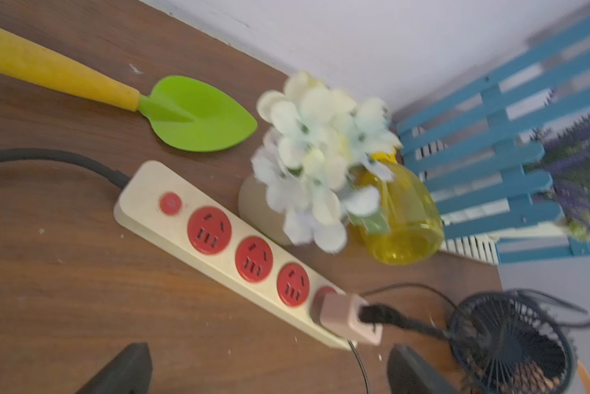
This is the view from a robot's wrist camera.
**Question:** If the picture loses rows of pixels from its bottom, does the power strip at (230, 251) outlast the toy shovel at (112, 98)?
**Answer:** no

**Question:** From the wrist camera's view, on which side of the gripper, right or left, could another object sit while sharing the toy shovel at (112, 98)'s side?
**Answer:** left

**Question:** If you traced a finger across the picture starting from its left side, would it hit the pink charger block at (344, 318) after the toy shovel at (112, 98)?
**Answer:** yes

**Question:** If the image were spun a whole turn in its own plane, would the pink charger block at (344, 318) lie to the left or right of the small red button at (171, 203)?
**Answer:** right

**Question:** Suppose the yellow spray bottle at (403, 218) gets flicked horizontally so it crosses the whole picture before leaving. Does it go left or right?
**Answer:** left

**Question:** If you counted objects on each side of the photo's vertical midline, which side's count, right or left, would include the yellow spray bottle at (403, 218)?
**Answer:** right

